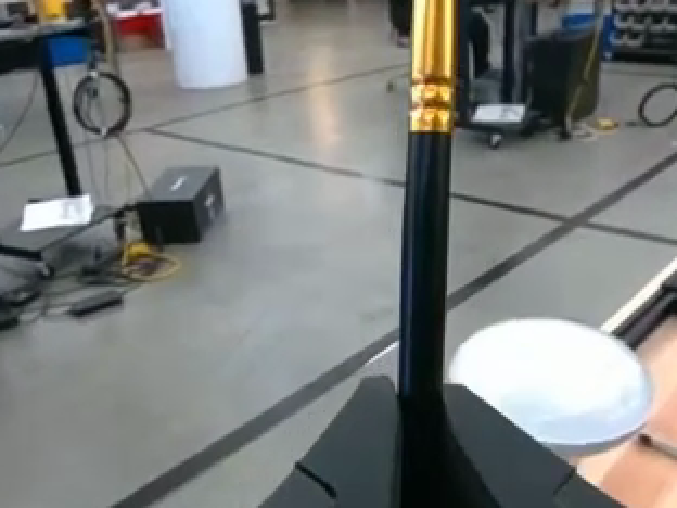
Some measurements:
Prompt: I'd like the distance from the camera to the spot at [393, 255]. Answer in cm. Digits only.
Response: 290

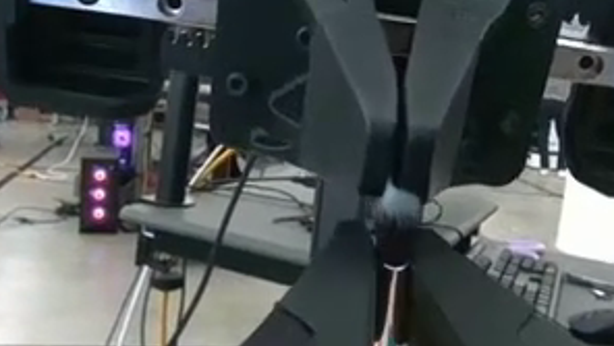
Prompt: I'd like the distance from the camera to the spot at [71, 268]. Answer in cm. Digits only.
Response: 349

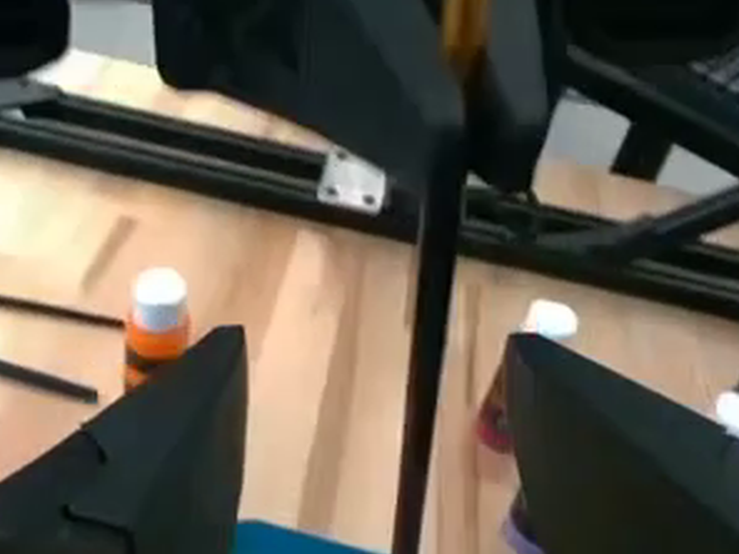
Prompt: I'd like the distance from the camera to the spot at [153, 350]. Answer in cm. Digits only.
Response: 41

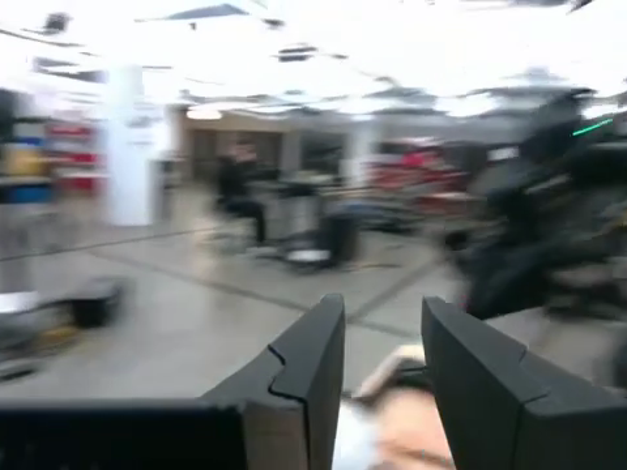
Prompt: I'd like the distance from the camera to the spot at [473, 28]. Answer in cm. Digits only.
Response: 472

